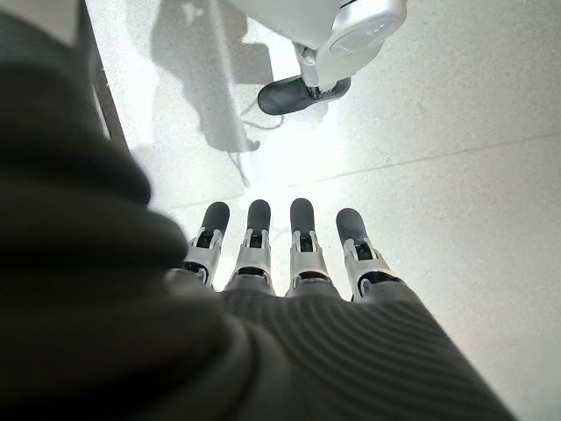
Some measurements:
Tell me how far into the scene the point at x=542, y=226 sits, measured from the camera. Measure in cm.
50.0 cm
How far back from the point at x=479, y=77 is the point at x=535, y=303 along the optical axis in cm?
8.7 cm
Where along the depth axis is the point at x=450, y=242, counting from the camera in cm?
51.8 cm
The point at x=473, y=66 is how far from the camera in cm?
44.7 cm
